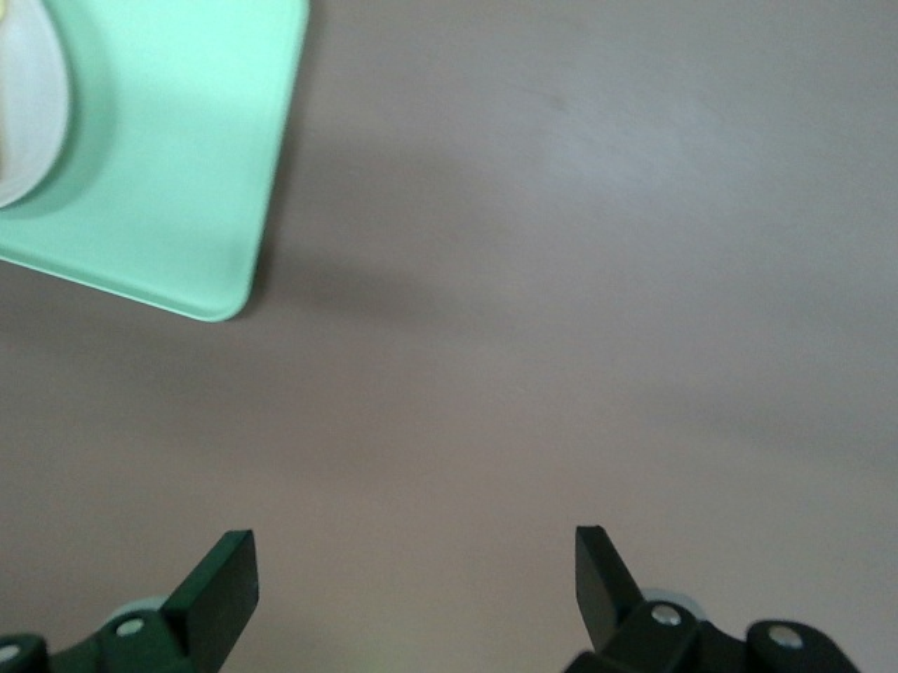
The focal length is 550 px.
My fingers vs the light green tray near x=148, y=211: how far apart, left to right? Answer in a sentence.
The left/right displacement of the light green tray near x=148, y=211 relative to the tool tip is 0.216 meters left.
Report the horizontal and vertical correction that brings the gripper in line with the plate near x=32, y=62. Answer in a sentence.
The horizontal and vertical correction to target the plate near x=32, y=62 is 0.276 meters left and 0.224 meters up.
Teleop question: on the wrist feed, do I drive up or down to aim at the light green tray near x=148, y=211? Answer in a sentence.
Per the wrist feed, pointing the jaws at the light green tray near x=148, y=211 needs a move up.
